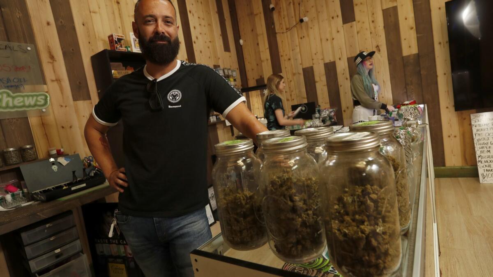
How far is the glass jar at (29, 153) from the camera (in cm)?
214.5
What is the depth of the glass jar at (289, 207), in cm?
54.8
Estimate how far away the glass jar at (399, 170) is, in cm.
68.3
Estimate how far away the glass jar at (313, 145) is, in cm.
72.9
